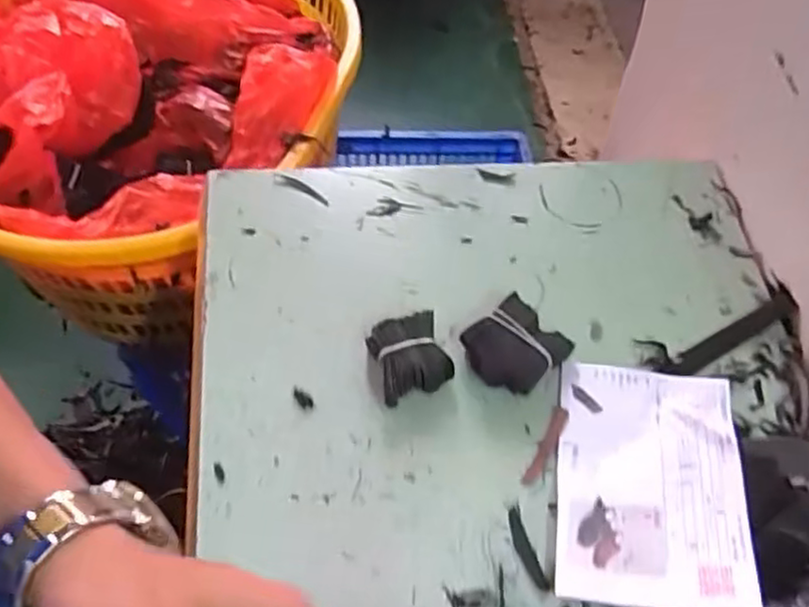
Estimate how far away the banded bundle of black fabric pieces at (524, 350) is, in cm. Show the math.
Edge pixels: (469, 325), (533, 389)
Physical size ≈ 8.1 cm
Size in the image = sqrt((533 - 469)^2 + (389 - 325)^2) = 91 px
Focal length ≈ 680 px
Depth = focal length * physical size / size in the image = 680 * 8.1 / 91 = 60.5 cm
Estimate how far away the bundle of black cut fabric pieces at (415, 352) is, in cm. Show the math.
Edge pixels: (397, 317), (426, 393)
Physical size ≈ 7.0 cm
Size in the image = sqrt((426 - 397)^2 + (393 - 317)^2) = 81 px
Depth = focal length * physical size / size in the image = 680 * 7.0 / 81 = 58.8 cm
